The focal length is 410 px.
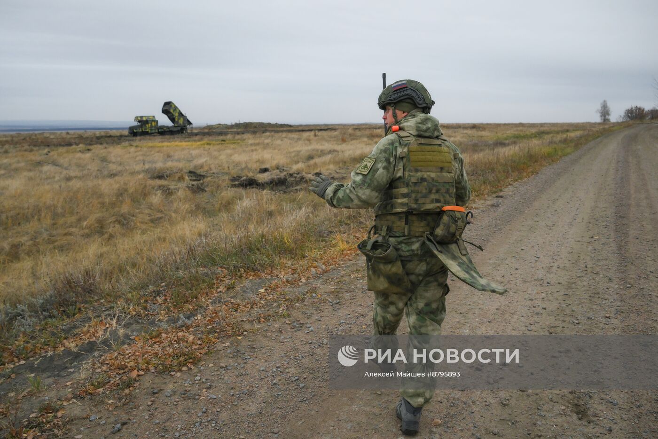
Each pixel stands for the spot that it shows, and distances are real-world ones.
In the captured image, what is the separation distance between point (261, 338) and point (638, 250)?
17.5 ft

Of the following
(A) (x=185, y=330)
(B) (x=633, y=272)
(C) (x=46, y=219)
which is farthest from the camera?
(C) (x=46, y=219)

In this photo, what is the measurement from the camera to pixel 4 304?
484cm

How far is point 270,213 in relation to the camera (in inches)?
345

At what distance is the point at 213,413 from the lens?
109 inches

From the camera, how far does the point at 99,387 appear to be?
3.07 meters

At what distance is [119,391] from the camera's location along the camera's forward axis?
302 cm

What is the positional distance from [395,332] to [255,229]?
408cm

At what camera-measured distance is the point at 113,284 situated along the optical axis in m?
5.05

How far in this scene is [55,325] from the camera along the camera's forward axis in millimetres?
4254

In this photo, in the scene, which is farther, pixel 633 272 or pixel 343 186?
pixel 633 272

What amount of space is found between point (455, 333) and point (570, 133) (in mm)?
41322

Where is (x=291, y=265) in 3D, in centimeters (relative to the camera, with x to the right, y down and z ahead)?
(-50, 61, 544)

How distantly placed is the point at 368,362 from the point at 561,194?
27.8 feet

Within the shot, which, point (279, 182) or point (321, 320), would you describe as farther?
point (279, 182)

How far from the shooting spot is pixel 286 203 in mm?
9930

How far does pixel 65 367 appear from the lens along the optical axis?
11.2 ft

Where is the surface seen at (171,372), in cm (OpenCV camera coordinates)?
(-125, 121, 324)

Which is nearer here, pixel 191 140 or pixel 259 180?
pixel 259 180

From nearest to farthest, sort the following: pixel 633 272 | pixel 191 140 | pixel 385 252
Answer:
pixel 385 252 → pixel 633 272 → pixel 191 140

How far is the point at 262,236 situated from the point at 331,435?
13.0 ft

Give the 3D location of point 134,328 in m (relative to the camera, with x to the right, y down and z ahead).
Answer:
(-1.91, 1.08, 4.01)

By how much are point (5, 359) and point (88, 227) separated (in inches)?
241
